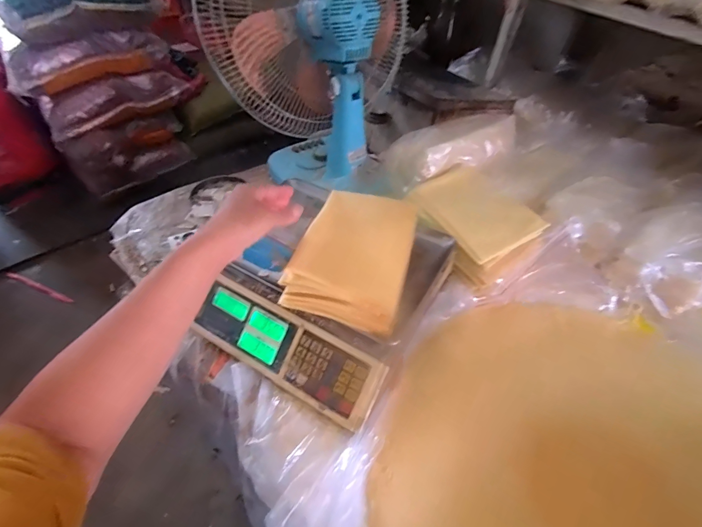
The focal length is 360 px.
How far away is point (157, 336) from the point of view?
0.317 metres

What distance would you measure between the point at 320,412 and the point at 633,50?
4.076ft

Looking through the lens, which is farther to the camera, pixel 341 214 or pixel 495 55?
pixel 495 55

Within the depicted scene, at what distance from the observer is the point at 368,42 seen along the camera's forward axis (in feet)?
1.956

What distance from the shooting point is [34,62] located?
3.522 ft

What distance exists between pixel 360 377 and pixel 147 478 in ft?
2.409

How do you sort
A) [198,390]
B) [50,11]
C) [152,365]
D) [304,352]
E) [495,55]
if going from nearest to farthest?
[152,365] < [304,352] < [198,390] < [495,55] < [50,11]

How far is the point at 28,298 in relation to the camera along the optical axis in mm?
1185

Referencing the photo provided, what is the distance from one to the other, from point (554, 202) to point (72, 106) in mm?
1448

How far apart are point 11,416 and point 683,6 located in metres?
0.980

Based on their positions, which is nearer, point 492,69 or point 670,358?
point 670,358

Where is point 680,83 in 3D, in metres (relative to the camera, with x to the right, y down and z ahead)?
(1.201, -0.654, 1.327)

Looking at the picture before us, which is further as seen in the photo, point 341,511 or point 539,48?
point 539,48

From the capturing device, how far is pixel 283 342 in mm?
514

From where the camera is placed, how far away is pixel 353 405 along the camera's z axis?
1.535ft

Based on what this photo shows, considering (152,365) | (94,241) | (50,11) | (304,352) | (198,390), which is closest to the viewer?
(152,365)

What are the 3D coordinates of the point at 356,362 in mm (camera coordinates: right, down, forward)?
(7, 129, 476)

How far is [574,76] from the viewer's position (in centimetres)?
111.6

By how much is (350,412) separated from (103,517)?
2.393 feet

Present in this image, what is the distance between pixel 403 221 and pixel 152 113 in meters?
1.276

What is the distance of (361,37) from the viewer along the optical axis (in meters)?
0.588

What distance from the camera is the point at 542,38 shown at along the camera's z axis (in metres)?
1.124

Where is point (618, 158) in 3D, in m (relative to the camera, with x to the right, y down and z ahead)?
(0.538, -0.212, 0.732)
